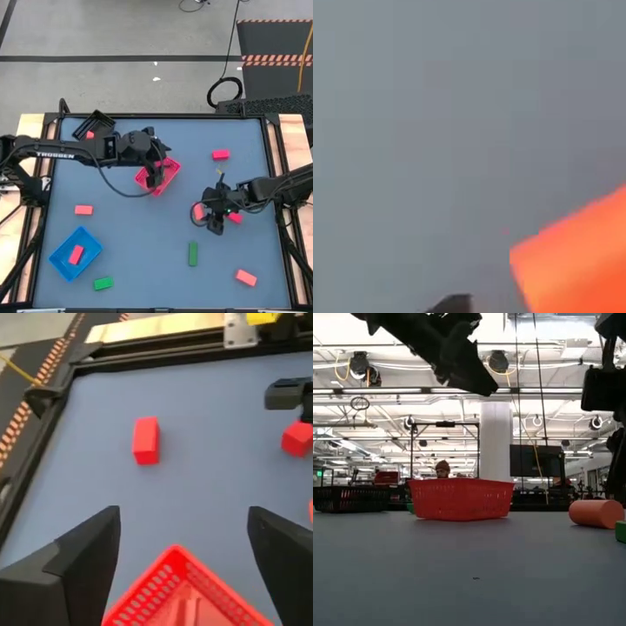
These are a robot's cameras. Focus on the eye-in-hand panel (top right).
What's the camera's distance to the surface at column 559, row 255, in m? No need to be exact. 0.13m.
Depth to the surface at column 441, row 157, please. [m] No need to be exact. 0.18m.
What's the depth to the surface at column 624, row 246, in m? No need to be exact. 0.12m.
